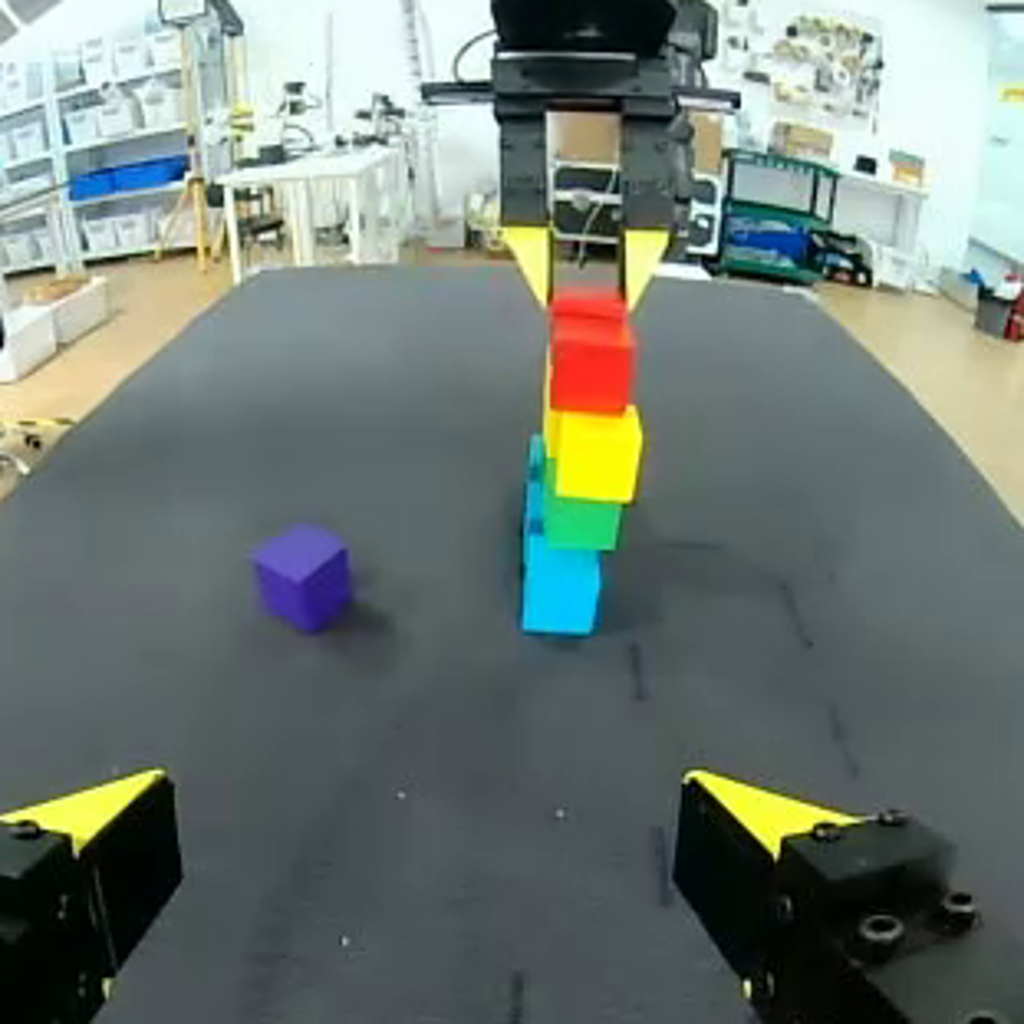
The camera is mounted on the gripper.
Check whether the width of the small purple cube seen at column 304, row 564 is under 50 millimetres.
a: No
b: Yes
b: Yes
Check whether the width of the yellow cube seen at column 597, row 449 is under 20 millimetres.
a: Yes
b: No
b: No
